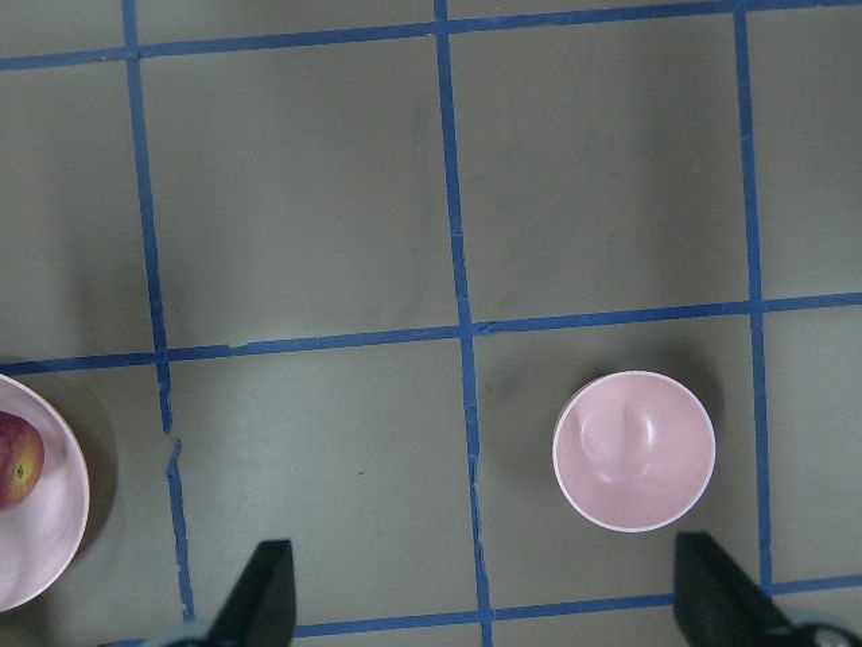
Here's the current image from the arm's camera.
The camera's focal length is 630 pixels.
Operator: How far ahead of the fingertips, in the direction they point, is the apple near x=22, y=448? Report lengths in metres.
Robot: About 0.286 metres along the axis.
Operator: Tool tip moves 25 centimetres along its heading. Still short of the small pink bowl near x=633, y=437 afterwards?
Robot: yes
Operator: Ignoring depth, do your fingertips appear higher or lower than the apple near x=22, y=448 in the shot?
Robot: In the shot, the fingertips appear lower than the apple near x=22, y=448.
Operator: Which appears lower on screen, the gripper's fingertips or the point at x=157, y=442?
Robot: In the photo, the gripper's fingertips appear lower than the point at x=157, y=442.
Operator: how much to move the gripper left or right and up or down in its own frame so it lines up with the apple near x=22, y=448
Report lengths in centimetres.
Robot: The in-plane displacement from the gripper axis to the apple near x=22, y=448 amounts to 31.5 centimetres left and 6.2 centimetres down.
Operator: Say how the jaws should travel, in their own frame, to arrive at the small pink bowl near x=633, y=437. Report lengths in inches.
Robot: Move the gripper 5.8 inches right, 2.7 inches down and 13.6 inches forward.
